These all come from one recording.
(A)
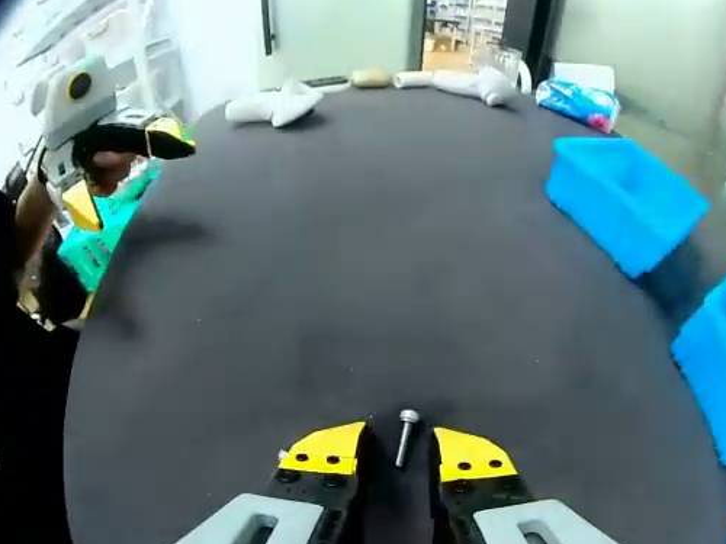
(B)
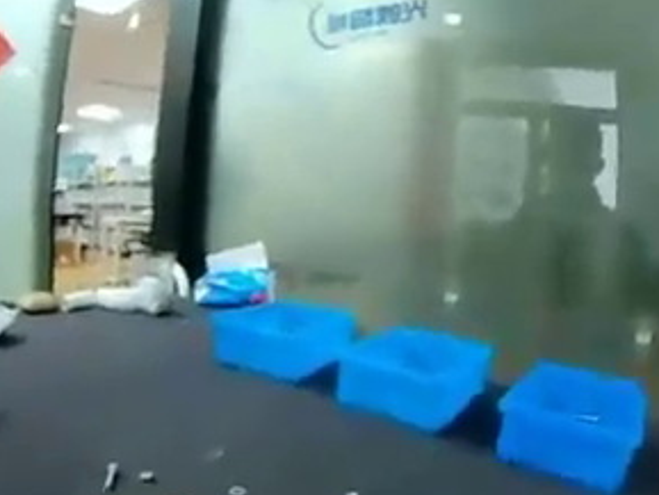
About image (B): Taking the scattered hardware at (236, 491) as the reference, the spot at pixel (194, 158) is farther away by 30.0 inches.
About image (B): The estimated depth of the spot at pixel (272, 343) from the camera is 19.4 inches.
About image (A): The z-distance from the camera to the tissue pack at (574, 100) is 13.8 inches.
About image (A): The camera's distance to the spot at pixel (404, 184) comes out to 9.4 inches.
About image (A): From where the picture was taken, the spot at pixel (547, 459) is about 4.0 inches away.
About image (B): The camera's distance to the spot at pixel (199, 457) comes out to 12.3 inches.
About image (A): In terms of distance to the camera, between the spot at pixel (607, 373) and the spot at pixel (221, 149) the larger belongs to the spot at pixel (221, 149).
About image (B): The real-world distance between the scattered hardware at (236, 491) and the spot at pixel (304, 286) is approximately 23.8 inches.
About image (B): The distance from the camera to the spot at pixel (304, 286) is 34.4 inches.
